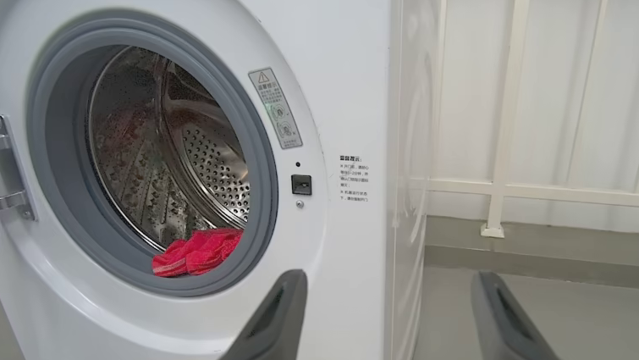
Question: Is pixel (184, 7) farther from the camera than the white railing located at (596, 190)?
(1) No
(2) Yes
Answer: 1

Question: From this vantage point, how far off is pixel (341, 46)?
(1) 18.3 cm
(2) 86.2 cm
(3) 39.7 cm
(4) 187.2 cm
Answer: 3

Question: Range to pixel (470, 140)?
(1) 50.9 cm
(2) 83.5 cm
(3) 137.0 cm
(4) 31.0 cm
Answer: 3

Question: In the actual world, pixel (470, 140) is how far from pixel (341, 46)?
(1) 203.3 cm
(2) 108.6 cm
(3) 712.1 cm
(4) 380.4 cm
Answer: 2

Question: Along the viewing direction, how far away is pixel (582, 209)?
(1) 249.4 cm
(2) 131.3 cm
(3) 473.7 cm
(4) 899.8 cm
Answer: 2

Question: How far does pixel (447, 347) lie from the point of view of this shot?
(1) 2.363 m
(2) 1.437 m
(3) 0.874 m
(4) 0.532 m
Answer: 3

